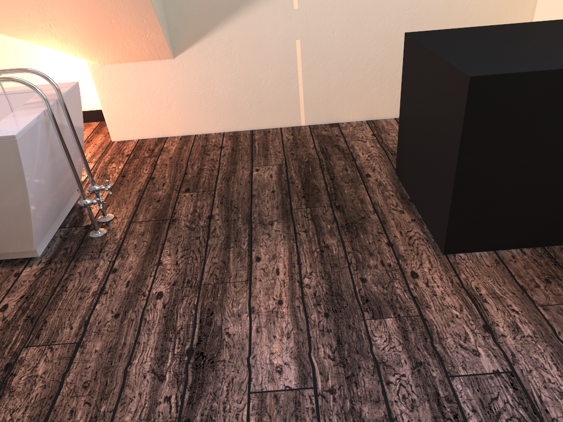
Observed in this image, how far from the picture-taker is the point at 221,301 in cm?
196

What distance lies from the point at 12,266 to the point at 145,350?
3.17 feet

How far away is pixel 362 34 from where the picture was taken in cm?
330

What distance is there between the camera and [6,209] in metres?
2.05

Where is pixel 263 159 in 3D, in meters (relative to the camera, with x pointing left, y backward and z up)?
(0.12, -3.16, 0.46)

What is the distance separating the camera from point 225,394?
5.19 feet

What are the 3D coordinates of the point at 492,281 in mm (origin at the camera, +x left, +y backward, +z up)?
(-844, -1946, -204)

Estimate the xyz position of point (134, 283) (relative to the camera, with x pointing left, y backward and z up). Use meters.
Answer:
(0.63, -2.11, -0.23)

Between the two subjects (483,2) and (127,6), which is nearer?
(127,6)

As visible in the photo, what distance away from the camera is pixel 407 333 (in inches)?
68.6

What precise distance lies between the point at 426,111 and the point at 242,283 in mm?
1109

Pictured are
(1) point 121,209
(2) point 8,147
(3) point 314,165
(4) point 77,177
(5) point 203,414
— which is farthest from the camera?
(3) point 314,165

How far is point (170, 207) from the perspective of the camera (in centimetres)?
267

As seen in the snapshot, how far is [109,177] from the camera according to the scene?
10.1 feet

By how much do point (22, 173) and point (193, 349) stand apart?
991mm

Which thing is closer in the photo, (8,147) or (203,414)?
(203,414)

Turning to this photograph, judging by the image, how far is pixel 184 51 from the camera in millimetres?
3313

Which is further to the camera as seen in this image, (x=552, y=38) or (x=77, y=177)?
(x=77, y=177)

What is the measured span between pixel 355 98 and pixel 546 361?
242cm

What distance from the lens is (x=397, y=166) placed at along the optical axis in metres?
2.78

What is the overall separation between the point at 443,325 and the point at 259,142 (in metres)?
2.06

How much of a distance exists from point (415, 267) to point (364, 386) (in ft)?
2.22

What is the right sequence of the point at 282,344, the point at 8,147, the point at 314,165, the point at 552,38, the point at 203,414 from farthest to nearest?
the point at 314,165 > the point at 552,38 > the point at 8,147 > the point at 282,344 > the point at 203,414
